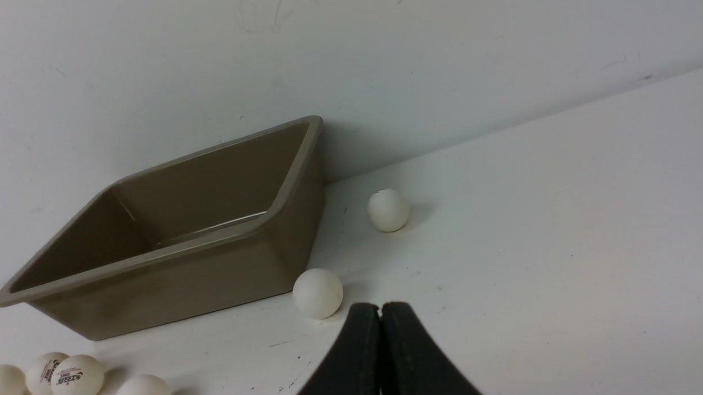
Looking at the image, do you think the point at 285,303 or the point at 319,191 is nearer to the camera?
the point at 285,303

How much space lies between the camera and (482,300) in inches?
14.47

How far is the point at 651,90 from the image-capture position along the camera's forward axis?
0.53m

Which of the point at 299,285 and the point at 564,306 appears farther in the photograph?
the point at 299,285

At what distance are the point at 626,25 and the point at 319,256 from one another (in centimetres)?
38.8

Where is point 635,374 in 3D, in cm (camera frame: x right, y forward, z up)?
(15.5, 27.6, -9.7)

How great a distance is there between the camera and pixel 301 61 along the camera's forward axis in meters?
0.57

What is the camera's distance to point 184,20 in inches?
21.83

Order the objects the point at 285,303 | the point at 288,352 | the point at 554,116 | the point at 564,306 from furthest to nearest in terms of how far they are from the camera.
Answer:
the point at 554,116, the point at 285,303, the point at 288,352, the point at 564,306

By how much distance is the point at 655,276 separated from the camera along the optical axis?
327mm

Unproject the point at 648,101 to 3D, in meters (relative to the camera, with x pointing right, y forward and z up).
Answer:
(0.298, 0.513, 0.096)

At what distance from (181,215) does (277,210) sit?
0.29 m

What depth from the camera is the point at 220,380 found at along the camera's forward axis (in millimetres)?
404

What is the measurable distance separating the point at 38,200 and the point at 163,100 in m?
0.25

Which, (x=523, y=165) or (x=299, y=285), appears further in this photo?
(x=523, y=165)

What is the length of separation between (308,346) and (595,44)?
419mm

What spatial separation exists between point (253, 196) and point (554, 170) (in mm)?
345

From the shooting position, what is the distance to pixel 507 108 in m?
0.58

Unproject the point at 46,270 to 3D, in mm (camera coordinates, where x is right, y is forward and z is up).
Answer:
(-313, 535, -75)

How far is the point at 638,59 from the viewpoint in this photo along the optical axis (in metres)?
0.54

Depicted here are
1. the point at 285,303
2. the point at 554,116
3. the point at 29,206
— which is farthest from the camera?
the point at 29,206

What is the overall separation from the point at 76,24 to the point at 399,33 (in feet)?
1.14

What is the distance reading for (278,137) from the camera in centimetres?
58.7
